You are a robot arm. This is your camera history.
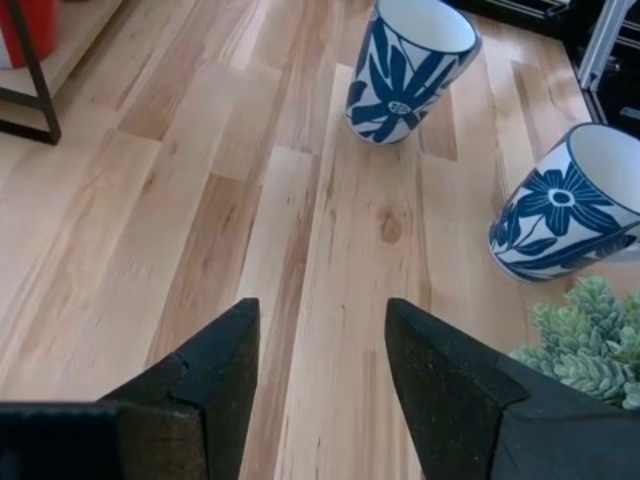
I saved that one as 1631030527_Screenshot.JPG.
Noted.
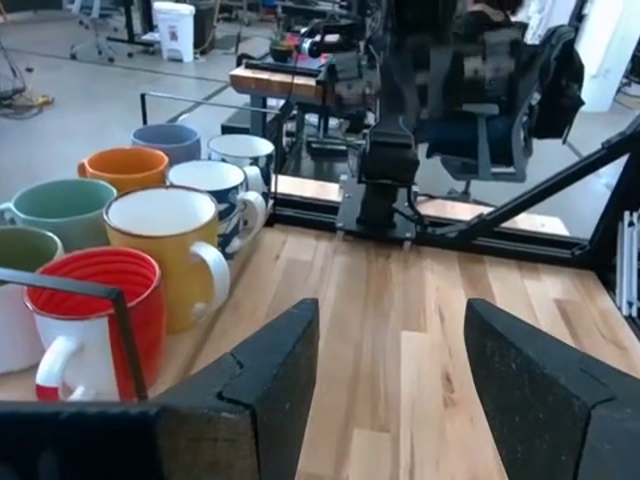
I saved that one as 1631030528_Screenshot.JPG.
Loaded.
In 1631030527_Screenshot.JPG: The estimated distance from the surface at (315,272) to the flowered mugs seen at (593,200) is 18.6 centimetres.
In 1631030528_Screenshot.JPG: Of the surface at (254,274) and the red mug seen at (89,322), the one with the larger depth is the surface at (254,274).
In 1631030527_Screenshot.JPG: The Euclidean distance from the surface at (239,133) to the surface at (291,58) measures 13.1 centimetres.
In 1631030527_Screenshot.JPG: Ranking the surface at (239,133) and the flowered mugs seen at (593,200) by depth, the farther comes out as the surface at (239,133).
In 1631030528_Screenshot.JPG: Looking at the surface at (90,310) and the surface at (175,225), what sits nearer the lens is the surface at (90,310).
